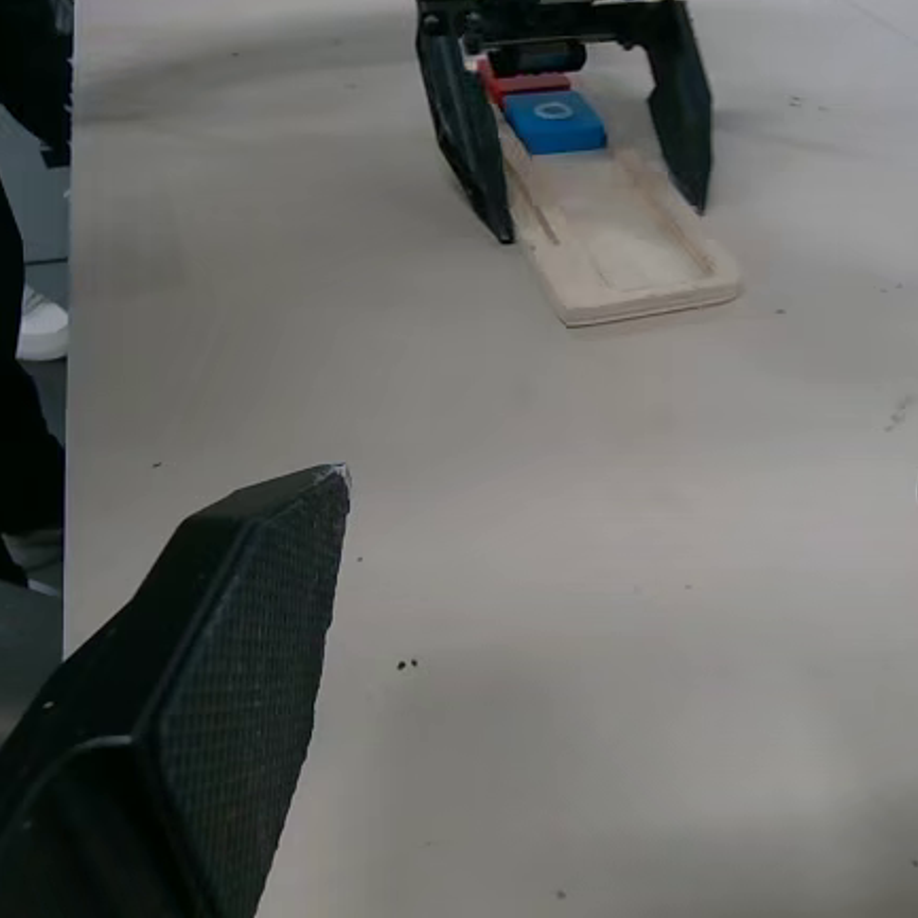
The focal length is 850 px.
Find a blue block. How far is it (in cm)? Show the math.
Location: (554, 121)
Edges: (512, 125), (601, 120)
Size in the image = sqrt((601 - 512)^2 + (125 - 120)^2) = 89 px
Actual size ≈ 3.3 cm
Depth = focal length * actual size / size in the image = 850 * 3.3 / 89 = 31.5 cm
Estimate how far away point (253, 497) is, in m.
0.087
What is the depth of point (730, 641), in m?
0.168
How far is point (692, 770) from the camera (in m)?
0.150
